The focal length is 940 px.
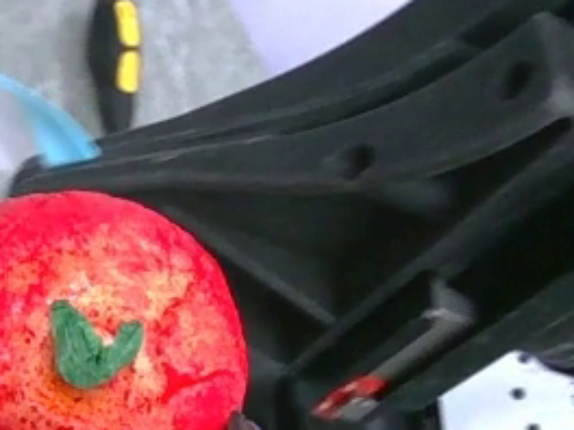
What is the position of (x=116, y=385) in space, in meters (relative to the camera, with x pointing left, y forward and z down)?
(0.023, 0.126, 0.023)

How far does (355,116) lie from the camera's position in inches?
7.78

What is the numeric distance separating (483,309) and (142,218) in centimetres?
9.0

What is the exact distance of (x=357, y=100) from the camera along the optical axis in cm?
20.0

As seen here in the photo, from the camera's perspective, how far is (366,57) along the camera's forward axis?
20.4cm

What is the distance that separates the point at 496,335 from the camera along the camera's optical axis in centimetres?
20.4

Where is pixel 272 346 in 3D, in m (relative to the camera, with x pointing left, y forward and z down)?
(0.004, 0.229, 0.032)

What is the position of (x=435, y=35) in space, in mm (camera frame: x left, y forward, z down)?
(-27, 197, -34)

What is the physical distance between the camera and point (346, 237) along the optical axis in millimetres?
210

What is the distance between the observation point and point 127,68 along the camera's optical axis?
1.795 ft

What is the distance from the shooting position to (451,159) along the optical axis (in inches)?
7.10

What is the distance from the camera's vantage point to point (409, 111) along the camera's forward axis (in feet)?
0.625

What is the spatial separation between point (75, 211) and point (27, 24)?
41.3 cm

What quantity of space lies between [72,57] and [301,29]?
0.746 ft

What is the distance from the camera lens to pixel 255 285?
0.734 ft
